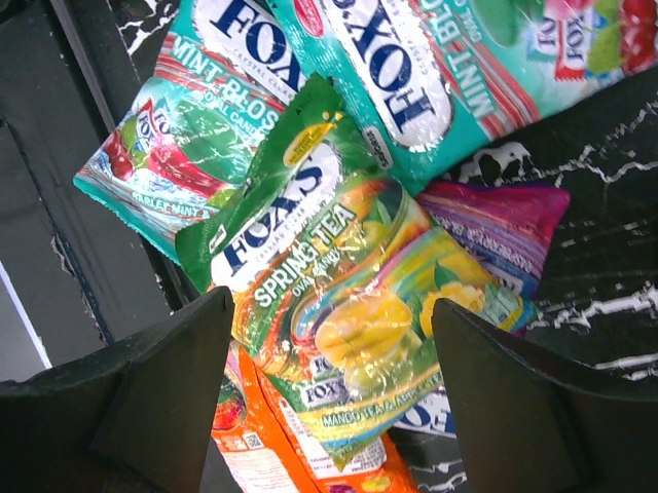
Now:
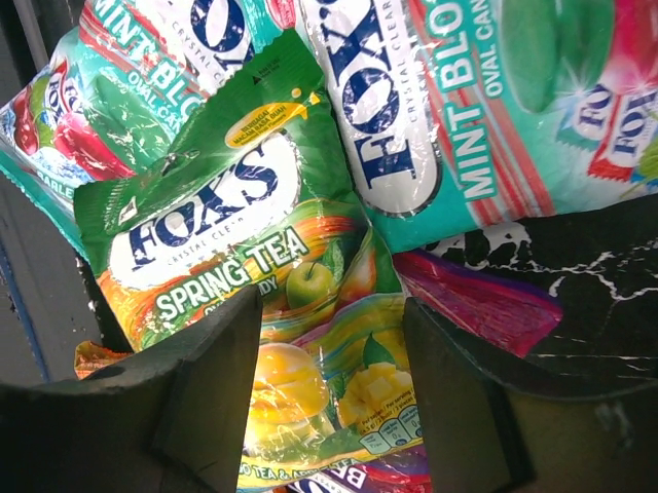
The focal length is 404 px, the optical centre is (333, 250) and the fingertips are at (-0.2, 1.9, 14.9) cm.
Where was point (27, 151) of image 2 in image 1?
[123, 178]
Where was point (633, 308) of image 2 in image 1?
[622, 184]
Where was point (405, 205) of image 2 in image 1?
[432, 136]
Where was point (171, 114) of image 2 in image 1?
[240, 117]
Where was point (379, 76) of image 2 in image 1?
[393, 49]
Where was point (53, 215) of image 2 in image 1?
[146, 232]
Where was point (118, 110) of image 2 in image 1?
[199, 123]
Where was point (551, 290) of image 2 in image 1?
[556, 184]
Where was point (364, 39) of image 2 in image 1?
[378, 25]
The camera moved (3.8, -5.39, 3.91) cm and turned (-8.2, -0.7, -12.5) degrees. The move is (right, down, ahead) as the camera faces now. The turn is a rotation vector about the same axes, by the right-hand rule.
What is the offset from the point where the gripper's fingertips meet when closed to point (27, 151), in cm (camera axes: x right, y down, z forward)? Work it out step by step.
Same point in image 1: (123, 178)
Lens distortion: small
Corrected for the turn = (123, 178) rotated by (8.2, 0.7, 12.5) degrees = (148, 72)
Disparity in x = 148 - 27 = 121 px
Pixels from centre = 148 - 333 = -185 px
Depth = (focal length * move right - pixels from centre * move ahead) / disparity = (404 * 3.8 - (-185) * 3.91) / 121 = (1535.2 - (-723.35)) / 121 = 2258.55 / 121 = 18.7 cm
Right of the camera: about -14.4 cm
Down from the camera: about -4.7 cm
From the fingertips = (right, down, depth) - fingertips = (-14.4, -4.7, 18.7) - (-0.2, 1.9, 14.9) = (-14.2, -6.6, 3.8) cm
Between the fingers? no
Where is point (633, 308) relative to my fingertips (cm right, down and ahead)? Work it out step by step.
Same point in image 1: (622, 184)
Lens distortion: small
Corrected for the turn = (622, 184) rotated by (8.2, 0.7, 12.5) degrees = (650, 190)
Disparity in y = 190 - 308 = -118 px
Pixels from centre = 190 - 250 = -60 px
Depth = (focal length * move down - pixels from centre * move ahead) / disparity = (404 * (-5.39) - (-60) * 3.91) / (-118) = (-2177.56 - (-234.6)) / (-118) = -1942.96 / (-118) = 16.5 cm
Right of the camera: about 12.5 cm
Down from the camera: about 2.4 cm
From the fingertips = (right, down, depth) - fingertips = (12.5, 2.4, 16.5) - (-0.2, 1.9, 14.9) = (12.7, 0.5, 1.6) cm
Between the fingers? no
